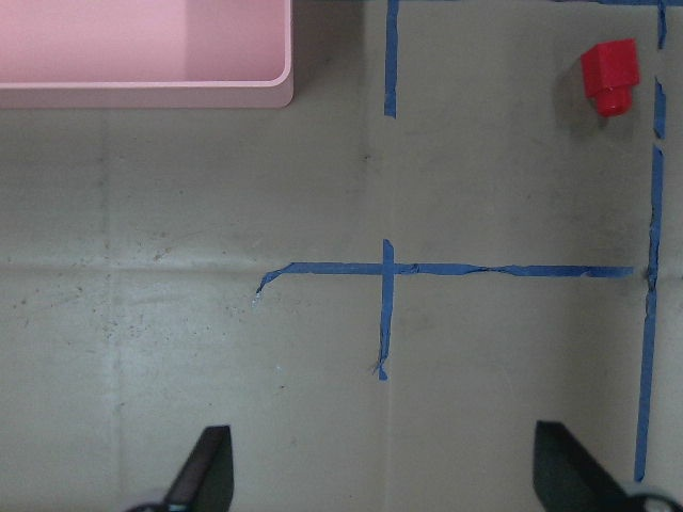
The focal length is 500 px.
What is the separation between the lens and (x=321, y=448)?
45.9 centimetres

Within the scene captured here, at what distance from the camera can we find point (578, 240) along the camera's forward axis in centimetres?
44.4

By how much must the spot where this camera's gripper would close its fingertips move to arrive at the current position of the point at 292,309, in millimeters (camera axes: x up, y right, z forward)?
(9, -58, 289)

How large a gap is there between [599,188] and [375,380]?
0.26 m

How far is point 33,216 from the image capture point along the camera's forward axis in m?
0.44

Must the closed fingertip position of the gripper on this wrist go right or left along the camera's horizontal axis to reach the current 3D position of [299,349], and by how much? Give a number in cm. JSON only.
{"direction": "left", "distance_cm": 5.2}

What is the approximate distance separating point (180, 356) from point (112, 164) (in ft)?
0.60

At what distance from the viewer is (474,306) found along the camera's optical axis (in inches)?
17.67

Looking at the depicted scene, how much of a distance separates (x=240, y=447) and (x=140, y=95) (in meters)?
0.32

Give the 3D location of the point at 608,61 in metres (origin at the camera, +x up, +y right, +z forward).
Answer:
(0.159, 0.216, 0.402)

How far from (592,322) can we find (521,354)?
2.78 inches

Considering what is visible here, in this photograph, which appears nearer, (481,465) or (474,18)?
(474,18)

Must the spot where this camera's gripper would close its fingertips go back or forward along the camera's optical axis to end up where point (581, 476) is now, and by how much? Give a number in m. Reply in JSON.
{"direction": "back", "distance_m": 0.045}

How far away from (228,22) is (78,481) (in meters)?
0.44

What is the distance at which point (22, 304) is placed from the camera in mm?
450

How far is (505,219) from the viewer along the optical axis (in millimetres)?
443

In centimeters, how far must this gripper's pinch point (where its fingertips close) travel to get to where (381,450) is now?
32.4

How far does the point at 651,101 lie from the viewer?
436 millimetres

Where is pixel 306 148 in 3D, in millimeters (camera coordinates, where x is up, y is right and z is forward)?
(95, -33, 439)

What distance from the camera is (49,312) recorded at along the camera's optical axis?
17.74 inches

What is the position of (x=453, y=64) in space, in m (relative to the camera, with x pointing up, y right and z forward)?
(0.167, 0.095, 0.433)

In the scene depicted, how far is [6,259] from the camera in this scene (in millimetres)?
447

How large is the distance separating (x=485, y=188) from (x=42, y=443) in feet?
1.54
